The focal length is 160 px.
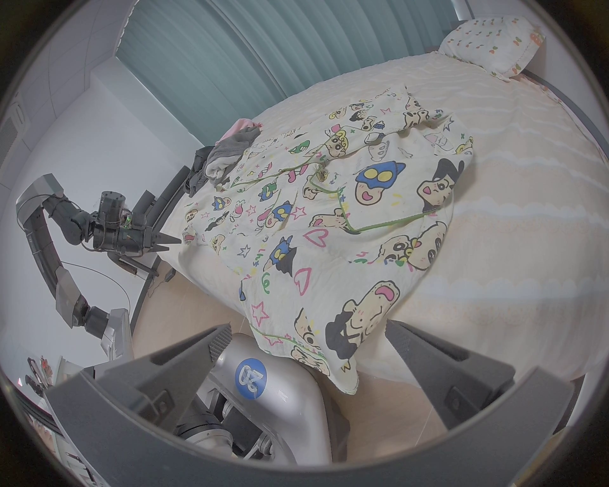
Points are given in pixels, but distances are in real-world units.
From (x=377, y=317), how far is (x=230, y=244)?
249mm

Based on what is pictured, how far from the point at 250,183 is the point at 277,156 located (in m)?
0.090

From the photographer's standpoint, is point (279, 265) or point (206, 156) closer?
point (279, 265)

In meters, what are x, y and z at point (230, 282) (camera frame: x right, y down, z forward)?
(-0.114, 0.058, 0.234)

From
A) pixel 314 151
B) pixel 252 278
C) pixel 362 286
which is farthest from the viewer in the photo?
pixel 314 151

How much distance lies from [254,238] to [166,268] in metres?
2.365

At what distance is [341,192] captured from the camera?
174 millimetres

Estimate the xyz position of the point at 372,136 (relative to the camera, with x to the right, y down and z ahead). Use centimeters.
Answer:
(10.3, -16.2, 21.0)

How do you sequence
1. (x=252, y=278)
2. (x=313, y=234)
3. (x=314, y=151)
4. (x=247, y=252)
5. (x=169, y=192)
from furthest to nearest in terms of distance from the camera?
(x=169, y=192)
(x=314, y=151)
(x=247, y=252)
(x=252, y=278)
(x=313, y=234)

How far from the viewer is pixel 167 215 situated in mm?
1848

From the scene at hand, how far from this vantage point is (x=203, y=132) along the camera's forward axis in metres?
1.886

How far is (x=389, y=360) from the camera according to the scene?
0.104 meters

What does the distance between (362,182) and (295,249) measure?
95mm

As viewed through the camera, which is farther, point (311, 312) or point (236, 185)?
point (236, 185)

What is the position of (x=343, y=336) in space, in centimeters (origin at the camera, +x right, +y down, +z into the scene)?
(2.4, 5.9, 9.4)

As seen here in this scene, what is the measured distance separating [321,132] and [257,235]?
27.2 cm

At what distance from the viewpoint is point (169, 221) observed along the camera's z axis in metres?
0.770

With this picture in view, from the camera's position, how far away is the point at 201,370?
5.6cm

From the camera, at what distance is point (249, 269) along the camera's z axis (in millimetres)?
201

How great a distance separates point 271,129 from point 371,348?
80.0 cm

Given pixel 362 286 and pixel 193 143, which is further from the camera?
pixel 193 143

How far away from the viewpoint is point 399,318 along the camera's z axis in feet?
0.355

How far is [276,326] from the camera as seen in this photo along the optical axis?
166 mm
